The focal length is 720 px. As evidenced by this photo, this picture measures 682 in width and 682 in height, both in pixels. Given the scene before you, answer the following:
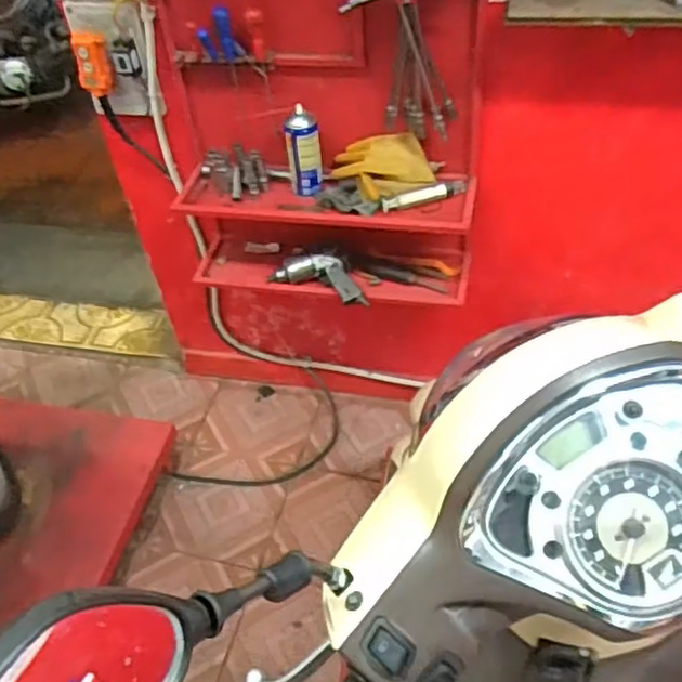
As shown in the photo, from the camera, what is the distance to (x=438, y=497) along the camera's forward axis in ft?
1.584

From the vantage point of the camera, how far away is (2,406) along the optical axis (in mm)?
1811

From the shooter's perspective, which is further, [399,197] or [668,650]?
[399,197]

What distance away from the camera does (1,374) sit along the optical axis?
2111 mm

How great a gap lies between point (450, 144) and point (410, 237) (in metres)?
0.225

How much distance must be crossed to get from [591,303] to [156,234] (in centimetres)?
99.8

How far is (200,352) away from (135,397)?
24.8 cm

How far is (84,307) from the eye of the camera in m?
2.339

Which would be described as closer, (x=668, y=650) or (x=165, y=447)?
(x=668, y=650)

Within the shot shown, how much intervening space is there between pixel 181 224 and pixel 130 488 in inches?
24.64

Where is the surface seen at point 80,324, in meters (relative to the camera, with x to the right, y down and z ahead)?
(-0.823, -0.053, 2.267)

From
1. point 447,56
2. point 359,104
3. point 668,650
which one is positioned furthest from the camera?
point 359,104

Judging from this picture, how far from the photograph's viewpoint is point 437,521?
18.84 inches

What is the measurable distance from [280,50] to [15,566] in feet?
3.942

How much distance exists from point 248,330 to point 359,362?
1.003 ft

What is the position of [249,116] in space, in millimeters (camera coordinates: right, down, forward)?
(-184, -452, 1442)

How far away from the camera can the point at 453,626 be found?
0.474 metres

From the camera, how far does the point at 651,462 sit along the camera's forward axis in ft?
1.576

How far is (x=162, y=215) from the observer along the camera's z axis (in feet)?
5.463

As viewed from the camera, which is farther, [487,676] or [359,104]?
[359,104]

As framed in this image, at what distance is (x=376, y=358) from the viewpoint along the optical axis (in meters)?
1.891

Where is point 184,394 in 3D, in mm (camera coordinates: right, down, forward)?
(-436, 149, 2000)

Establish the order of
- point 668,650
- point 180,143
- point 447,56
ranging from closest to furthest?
point 668,650, point 447,56, point 180,143
